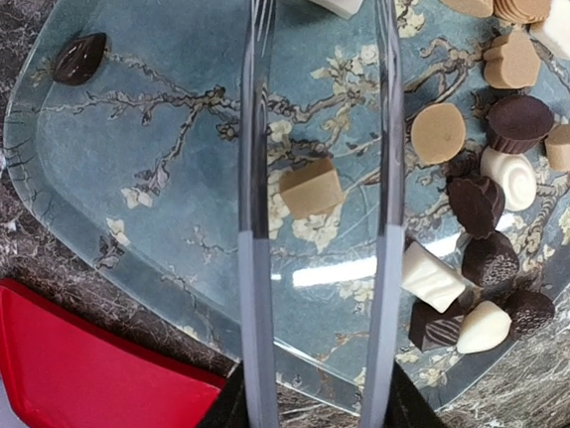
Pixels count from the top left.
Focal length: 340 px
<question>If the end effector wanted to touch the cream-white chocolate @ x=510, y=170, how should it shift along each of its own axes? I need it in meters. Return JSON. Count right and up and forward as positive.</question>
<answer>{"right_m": 0.090, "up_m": 0.040, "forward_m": 0.068}</answer>
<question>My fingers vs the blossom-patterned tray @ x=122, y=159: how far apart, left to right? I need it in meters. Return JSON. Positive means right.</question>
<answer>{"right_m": -0.089}</answer>
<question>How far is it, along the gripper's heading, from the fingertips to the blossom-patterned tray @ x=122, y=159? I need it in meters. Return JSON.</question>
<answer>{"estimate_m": 0.072}</answer>
